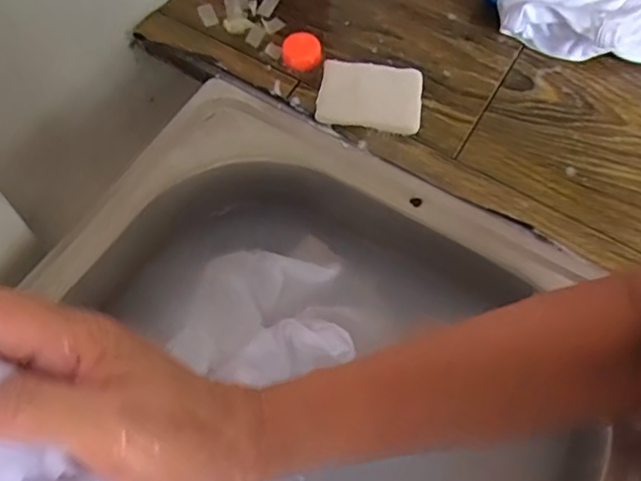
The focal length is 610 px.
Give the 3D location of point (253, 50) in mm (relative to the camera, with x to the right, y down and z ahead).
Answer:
(-55, -158, 503)

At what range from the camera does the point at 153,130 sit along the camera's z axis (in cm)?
60.6

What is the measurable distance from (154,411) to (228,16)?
40.5cm

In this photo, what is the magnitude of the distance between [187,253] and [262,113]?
0.126 metres

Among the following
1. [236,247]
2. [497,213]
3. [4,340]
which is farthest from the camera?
[236,247]

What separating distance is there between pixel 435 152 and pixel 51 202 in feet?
1.089

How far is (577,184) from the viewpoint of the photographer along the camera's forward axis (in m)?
0.458

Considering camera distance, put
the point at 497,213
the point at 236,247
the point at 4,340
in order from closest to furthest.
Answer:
the point at 4,340 → the point at 497,213 → the point at 236,247

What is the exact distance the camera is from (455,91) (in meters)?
0.492

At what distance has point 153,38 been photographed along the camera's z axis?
0.497 m

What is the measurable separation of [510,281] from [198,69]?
29.9cm

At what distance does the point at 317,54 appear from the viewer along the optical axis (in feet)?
1.616

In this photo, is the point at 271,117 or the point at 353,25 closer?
the point at 271,117

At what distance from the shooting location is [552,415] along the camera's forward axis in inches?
11.51

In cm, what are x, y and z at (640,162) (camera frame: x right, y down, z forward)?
(24.7, -6.0, 46.9)

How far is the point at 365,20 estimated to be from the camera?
0.525 m

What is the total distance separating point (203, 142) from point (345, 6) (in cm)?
18.7

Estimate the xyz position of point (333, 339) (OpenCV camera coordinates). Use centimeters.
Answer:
(0.9, 7.3, 45.0)

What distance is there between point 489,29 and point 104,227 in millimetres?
357

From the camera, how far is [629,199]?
1.484 feet

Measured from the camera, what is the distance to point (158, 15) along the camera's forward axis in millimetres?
512

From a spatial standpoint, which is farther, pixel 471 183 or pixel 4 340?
pixel 471 183
